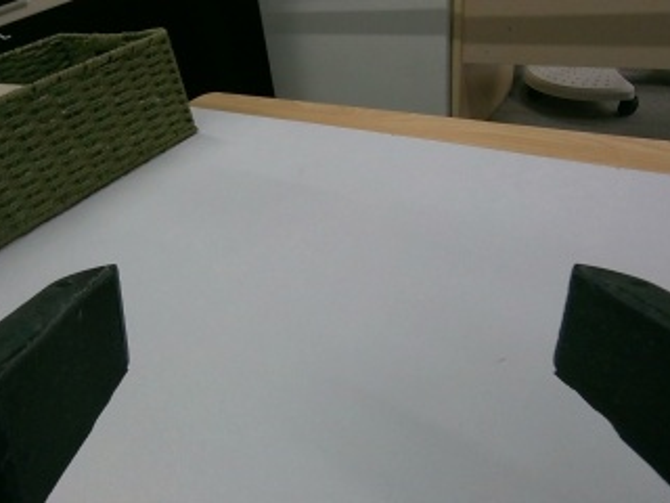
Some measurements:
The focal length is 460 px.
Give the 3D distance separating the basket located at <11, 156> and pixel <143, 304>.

It comes to 21.5 cm.

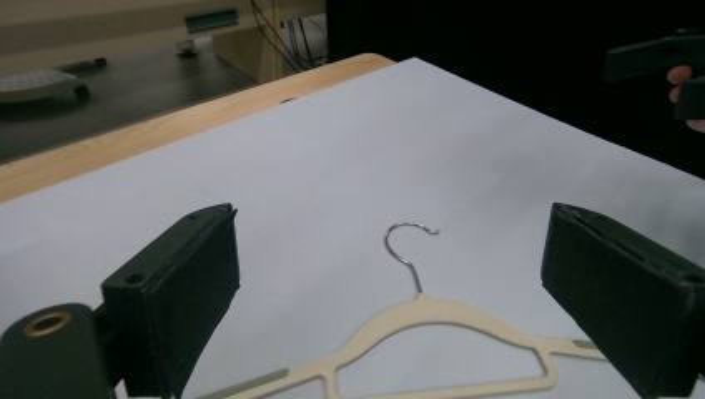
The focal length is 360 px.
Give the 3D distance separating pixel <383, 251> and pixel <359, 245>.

It comes to 2.1 cm.

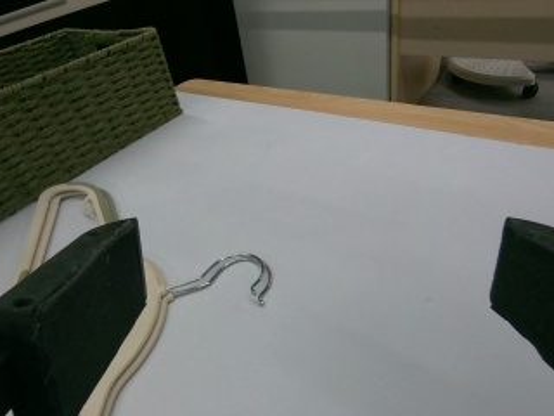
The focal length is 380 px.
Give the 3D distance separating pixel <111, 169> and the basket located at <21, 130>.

It comes to 10.0 cm.

